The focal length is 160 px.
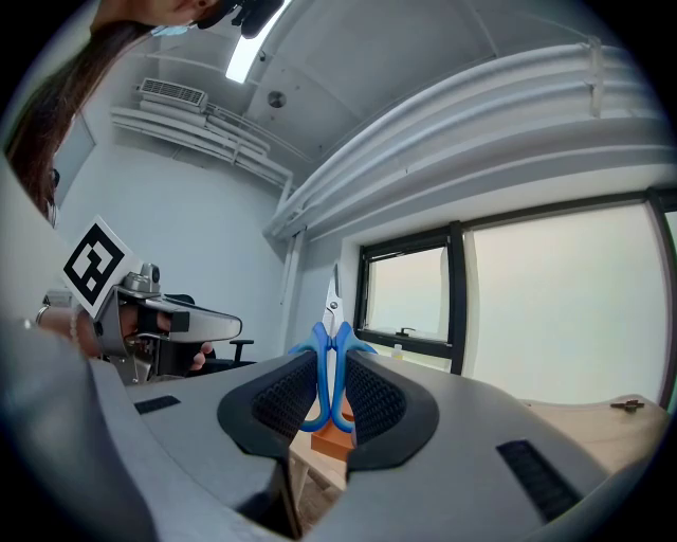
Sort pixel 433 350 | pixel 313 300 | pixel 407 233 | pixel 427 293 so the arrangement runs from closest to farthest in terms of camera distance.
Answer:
pixel 433 350 → pixel 427 293 → pixel 407 233 → pixel 313 300

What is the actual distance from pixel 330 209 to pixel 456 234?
1.02m

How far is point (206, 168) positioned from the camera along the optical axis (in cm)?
157.5

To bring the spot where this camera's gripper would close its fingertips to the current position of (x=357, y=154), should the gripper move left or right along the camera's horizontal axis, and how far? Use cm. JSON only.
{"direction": "right", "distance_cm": 12.7}

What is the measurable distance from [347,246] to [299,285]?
2.695 ft

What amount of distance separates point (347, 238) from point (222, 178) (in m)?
1.91

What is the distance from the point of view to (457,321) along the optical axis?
852 mm

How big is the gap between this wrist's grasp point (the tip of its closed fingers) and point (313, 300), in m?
1.61

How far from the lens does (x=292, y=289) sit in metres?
1.78

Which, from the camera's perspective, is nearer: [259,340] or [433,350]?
[433,350]

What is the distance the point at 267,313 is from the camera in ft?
6.42

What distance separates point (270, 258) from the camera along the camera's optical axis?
6.804 ft

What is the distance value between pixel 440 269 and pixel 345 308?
2.864ft

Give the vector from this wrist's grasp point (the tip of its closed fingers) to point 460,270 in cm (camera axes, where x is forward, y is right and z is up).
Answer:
(79.9, 83.2, 6.6)

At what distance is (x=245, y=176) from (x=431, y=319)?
2780 mm

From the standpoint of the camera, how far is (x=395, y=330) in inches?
50.27

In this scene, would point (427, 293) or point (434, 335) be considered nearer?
point (434, 335)

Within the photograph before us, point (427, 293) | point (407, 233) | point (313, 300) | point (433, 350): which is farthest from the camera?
point (313, 300)

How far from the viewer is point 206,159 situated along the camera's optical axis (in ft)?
5.13

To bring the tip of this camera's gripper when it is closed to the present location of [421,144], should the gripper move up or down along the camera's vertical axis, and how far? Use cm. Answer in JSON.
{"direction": "up", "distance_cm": 74.4}

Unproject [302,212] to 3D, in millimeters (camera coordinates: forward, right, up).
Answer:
(1561, -350, 616)

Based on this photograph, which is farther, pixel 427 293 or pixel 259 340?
pixel 259 340

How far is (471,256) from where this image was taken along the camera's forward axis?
913mm

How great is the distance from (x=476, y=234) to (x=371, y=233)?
2.719ft

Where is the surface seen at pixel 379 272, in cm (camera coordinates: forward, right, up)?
(154.3, 42.4, -0.2)

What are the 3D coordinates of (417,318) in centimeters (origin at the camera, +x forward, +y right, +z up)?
(115.4, 63.7, -35.9)

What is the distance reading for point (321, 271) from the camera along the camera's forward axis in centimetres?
170.5
